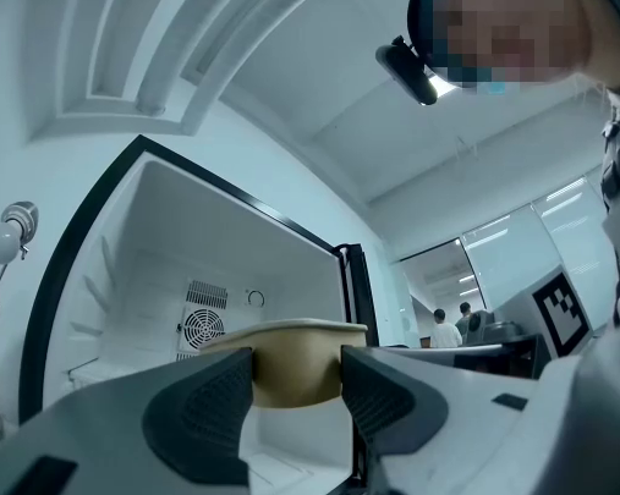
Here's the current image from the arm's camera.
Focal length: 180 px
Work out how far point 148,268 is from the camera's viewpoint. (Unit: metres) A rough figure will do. 0.27m
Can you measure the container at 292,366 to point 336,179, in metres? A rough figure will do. 2.48m
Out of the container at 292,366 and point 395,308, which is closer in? The container at 292,366
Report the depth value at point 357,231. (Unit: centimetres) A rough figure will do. 182cm
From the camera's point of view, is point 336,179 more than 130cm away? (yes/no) Yes
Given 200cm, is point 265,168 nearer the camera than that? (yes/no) Yes
